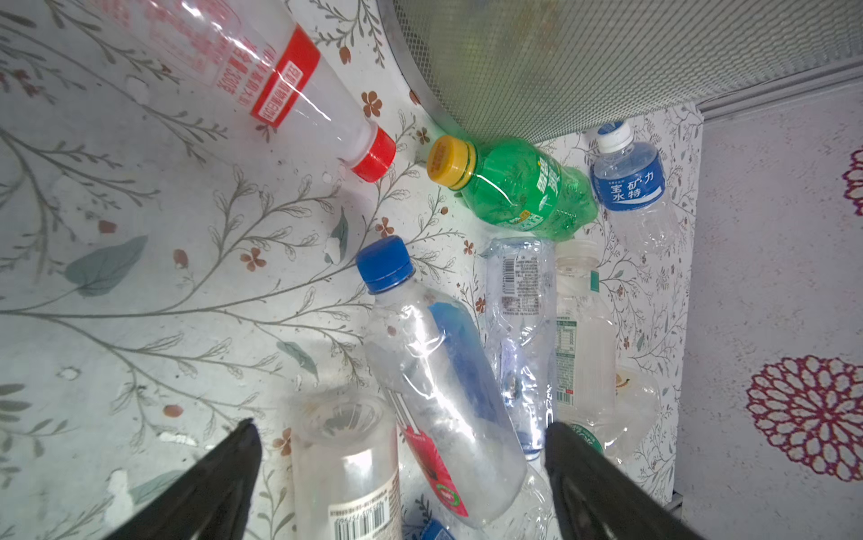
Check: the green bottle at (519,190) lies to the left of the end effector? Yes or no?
no

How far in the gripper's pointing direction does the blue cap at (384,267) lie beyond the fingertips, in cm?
~8.4 cm

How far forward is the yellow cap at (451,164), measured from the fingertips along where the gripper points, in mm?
~138 mm

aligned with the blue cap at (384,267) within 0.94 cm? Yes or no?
no

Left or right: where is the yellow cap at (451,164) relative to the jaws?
right

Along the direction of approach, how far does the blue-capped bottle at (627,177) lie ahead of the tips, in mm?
~274 mm

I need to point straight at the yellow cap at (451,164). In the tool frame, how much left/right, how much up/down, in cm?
right by 2.6 cm, up by 5.6 cm

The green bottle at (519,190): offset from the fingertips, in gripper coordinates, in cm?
right by 7.6 cm, up by 3.8 cm, forward by 14.9 cm

